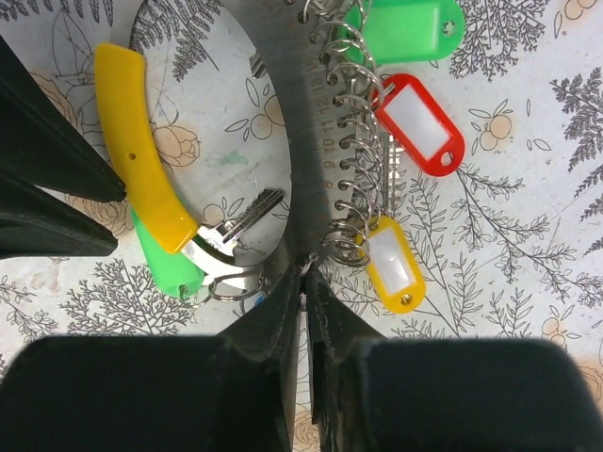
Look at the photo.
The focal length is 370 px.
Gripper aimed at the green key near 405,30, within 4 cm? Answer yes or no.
No

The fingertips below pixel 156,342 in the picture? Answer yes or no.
No

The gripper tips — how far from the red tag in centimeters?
7.8

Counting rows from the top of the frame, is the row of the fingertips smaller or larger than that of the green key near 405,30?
Larger

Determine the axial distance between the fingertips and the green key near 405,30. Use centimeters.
6.3

